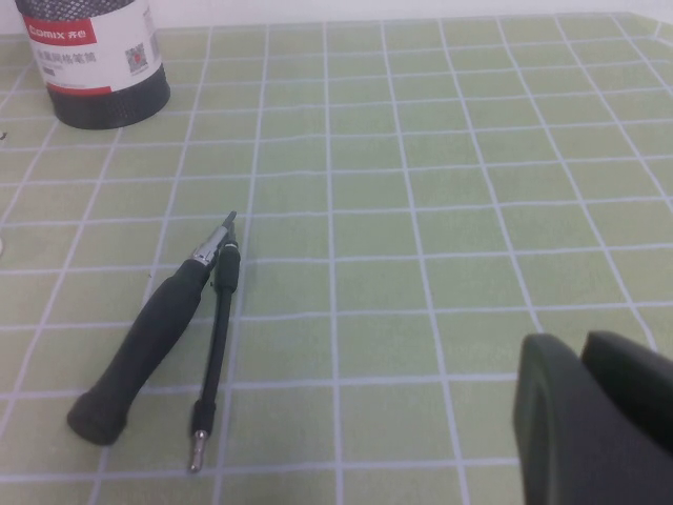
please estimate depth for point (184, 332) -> 31.2 centimetres
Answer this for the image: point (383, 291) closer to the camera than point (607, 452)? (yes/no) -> no
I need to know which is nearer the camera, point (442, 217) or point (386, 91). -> point (442, 217)
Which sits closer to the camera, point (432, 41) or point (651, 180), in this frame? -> point (651, 180)
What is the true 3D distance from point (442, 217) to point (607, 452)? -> 30.2 centimetres
